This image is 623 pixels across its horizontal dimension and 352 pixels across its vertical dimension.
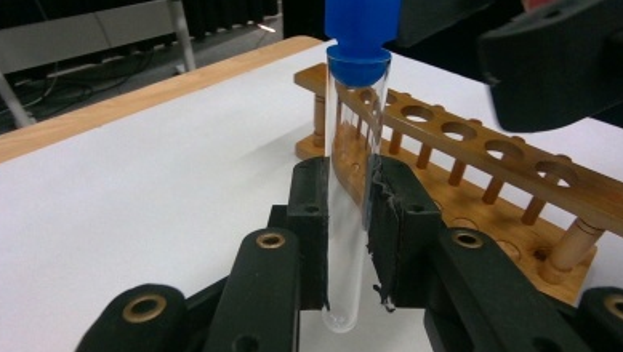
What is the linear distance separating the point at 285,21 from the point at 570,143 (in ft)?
4.404

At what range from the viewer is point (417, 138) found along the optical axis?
0.227 metres

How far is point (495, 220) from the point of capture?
0.260 m

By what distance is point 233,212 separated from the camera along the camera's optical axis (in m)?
0.284

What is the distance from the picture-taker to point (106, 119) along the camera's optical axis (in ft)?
1.399

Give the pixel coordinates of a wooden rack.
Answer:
[471,167]

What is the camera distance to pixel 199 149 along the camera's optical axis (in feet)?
1.143

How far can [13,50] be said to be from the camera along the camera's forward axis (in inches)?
52.30

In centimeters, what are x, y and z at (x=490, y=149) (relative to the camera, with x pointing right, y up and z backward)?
(11.4, 1.7, -21.9)

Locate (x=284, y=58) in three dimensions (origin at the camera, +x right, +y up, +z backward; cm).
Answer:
(-4.1, 17.6, -51.9)

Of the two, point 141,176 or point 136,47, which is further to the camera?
point 136,47

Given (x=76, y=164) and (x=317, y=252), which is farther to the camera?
(x=76, y=164)

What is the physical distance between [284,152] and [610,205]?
0.823 ft

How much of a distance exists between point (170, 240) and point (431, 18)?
0.226 meters

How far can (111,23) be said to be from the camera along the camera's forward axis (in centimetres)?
149.2

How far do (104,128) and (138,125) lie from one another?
0.114ft

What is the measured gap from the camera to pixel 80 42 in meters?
1.454

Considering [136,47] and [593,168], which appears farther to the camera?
[136,47]

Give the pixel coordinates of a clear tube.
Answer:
(353, 181)
